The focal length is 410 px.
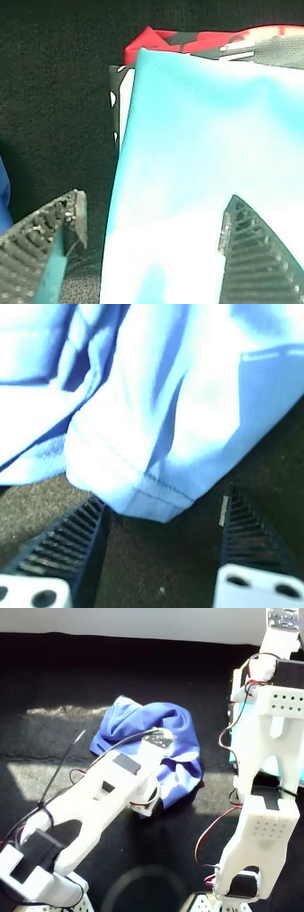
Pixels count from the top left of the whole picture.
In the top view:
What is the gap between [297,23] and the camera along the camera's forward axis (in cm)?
28.0

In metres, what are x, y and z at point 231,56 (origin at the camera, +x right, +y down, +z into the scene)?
(0.044, -0.054, 0.236)

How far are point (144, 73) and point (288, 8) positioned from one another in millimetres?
128

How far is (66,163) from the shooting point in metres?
0.268

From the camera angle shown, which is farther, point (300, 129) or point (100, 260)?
point (100, 260)

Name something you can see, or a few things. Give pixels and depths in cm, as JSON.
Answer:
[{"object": "cyan shirt", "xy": [243, 129], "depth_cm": 19.8}]

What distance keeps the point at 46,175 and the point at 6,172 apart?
0.026 metres

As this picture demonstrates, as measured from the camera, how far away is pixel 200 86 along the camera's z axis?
0.201 metres

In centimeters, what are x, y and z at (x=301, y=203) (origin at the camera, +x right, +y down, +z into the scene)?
(6.6, 2.3, 19.6)

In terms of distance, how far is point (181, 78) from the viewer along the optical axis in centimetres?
20.3

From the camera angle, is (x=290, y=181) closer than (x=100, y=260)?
Yes

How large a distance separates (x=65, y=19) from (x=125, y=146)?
116 mm

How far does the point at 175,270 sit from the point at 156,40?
0.464 feet

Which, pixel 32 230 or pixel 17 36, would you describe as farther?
pixel 17 36

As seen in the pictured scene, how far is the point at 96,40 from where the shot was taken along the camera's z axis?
27.1 cm

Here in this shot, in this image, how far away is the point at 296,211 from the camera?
19.6 centimetres

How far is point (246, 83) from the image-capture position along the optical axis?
19.6cm

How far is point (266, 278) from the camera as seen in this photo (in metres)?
0.099
